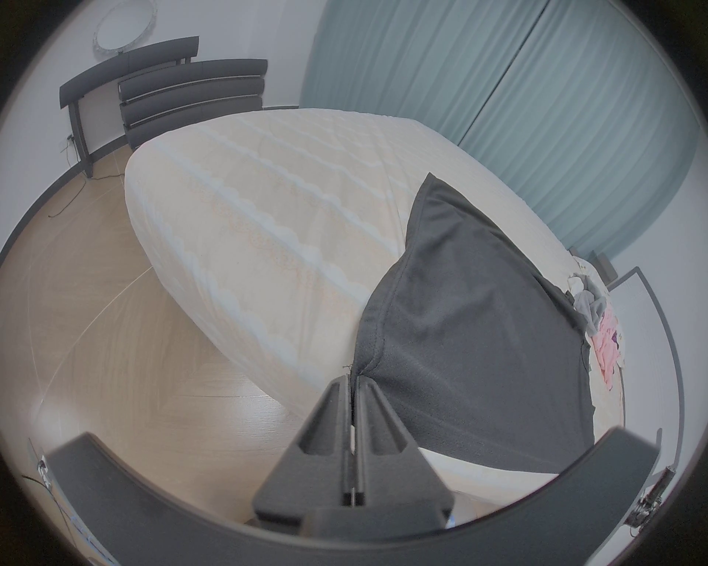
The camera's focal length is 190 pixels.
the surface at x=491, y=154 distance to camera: 1.06m
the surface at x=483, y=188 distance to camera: 0.53m
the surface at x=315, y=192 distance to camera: 0.21m
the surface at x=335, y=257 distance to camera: 0.17m
